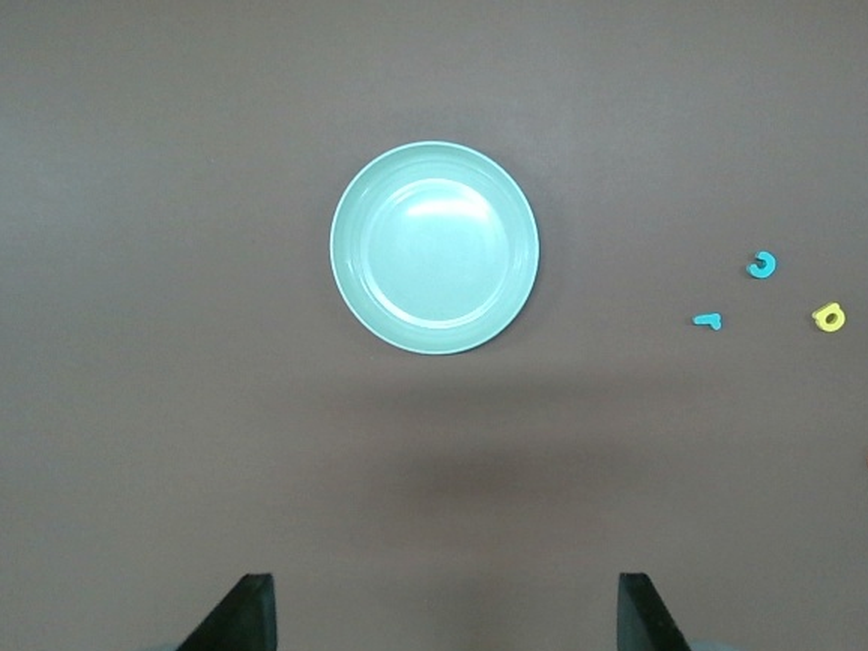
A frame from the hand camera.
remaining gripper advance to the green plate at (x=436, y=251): 41.3 cm
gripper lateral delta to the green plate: 3.8 cm to the left
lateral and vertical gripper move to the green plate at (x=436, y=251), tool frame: 3.8 cm to the left, 13.8 cm up
